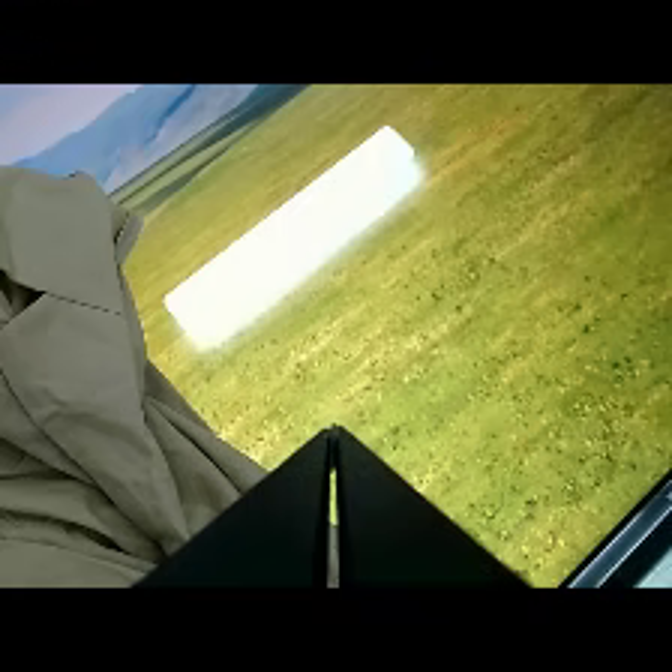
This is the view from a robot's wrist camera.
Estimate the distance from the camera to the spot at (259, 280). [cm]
48.6 cm
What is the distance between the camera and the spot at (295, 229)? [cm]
49.9 cm
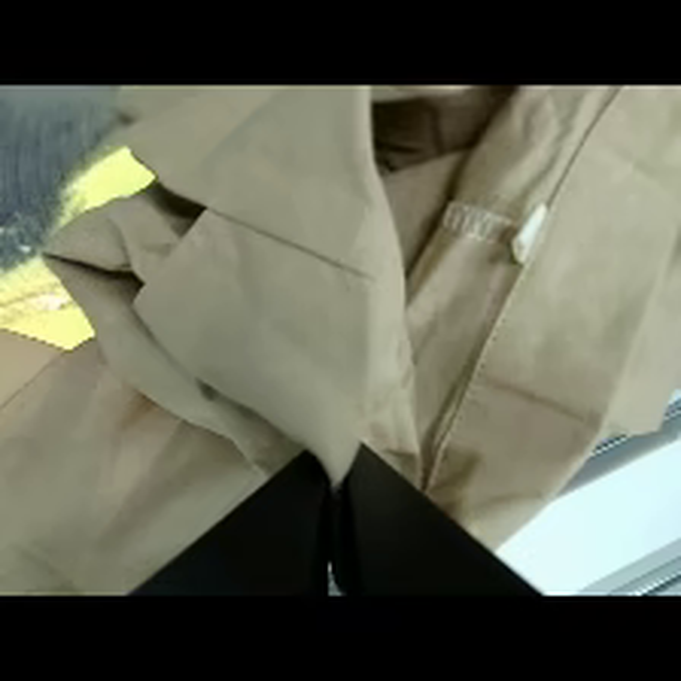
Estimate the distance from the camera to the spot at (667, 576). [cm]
36.5 cm
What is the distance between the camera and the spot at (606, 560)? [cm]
35.3 cm
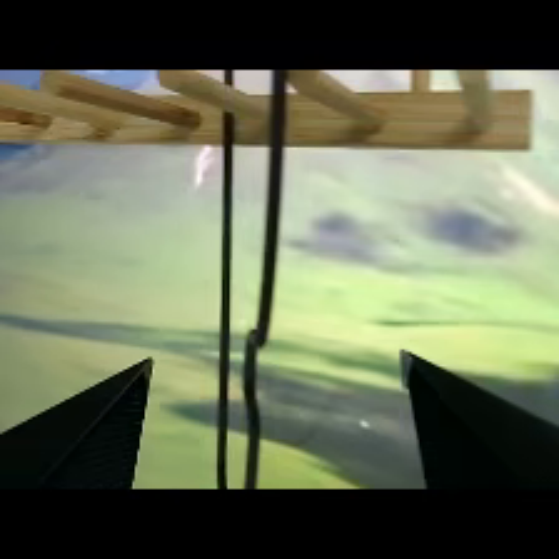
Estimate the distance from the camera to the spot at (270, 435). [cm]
27.6 cm
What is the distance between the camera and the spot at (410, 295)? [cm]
24.8 cm
